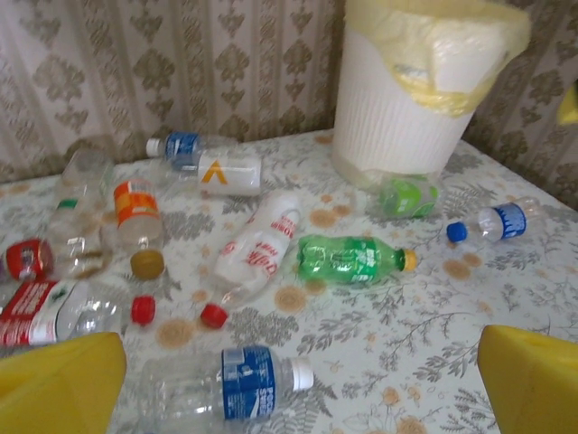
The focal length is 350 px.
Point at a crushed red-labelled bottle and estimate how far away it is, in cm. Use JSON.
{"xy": [27, 261], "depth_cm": 41.7}
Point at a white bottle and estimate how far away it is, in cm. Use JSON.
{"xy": [205, 391], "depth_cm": 34.3}
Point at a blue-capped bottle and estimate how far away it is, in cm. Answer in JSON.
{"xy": [520, 217], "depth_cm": 54.6}
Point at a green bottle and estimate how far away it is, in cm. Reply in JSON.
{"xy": [346, 259], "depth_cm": 45.3}
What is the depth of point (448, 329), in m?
0.448
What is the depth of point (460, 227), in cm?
55.3
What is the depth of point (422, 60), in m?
0.467
